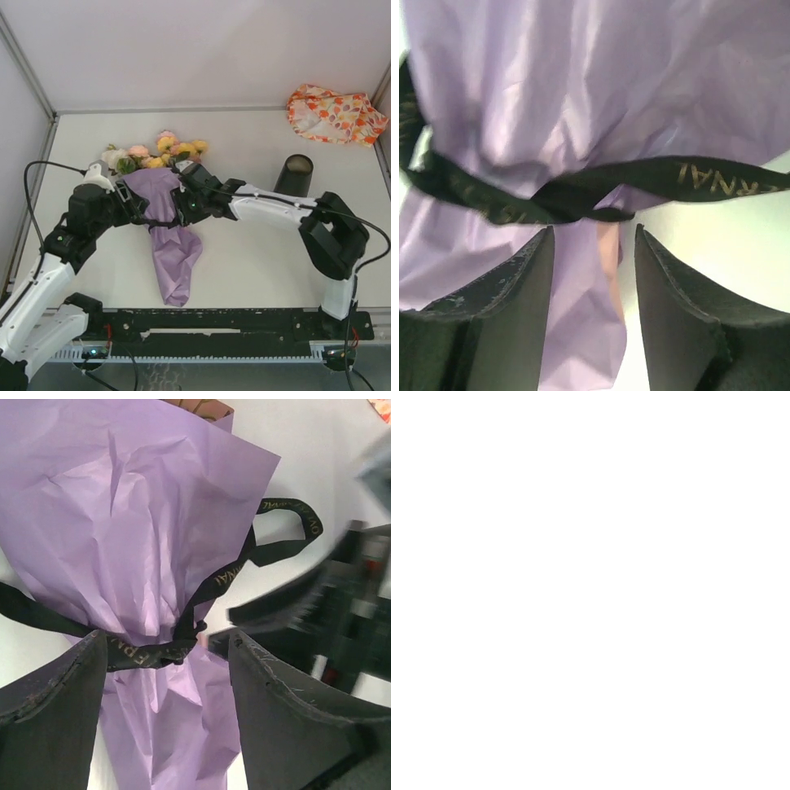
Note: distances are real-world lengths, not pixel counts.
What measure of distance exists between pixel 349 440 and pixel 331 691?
1.843 ft

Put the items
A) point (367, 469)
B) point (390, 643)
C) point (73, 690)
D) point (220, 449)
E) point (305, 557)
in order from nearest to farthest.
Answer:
point (73, 690) → point (367, 469) → point (390, 643) → point (220, 449) → point (305, 557)

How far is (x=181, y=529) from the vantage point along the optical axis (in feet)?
0.887

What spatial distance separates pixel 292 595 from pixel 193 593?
3.31 inches

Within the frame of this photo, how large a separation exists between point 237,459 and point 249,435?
0.174 m

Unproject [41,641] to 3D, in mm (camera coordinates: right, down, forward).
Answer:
(-121, 37, 267)

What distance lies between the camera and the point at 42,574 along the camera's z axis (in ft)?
0.729

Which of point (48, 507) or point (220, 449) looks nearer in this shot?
point (48, 507)

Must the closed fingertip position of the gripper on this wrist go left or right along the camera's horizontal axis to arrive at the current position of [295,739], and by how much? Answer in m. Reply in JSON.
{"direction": "right", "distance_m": 0.032}

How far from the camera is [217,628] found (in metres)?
0.366

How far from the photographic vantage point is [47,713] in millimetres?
74

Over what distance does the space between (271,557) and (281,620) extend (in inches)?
8.46

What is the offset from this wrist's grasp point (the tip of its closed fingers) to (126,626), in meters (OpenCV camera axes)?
(-0.037, 0.005, 0.097)

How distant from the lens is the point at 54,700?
3.08 inches

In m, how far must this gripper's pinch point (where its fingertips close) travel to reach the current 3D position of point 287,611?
0.099

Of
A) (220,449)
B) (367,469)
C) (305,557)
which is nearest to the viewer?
(367,469)

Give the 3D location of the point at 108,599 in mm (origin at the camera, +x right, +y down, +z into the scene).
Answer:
(-60, 4, 238)

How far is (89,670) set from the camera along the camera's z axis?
11.1 centimetres

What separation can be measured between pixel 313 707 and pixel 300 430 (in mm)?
488

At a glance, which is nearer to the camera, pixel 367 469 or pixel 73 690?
pixel 73 690

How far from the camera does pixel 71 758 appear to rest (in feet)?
0.302

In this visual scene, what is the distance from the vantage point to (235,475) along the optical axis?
0.912ft

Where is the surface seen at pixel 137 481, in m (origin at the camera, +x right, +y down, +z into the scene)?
(-0.039, -0.075, 0.231)

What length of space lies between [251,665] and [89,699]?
5.3 cm

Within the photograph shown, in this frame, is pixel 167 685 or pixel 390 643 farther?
pixel 167 685

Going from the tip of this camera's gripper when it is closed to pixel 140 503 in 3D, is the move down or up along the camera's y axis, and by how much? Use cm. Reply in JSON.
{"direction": "up", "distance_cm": 8.0}

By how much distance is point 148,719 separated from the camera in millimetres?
248
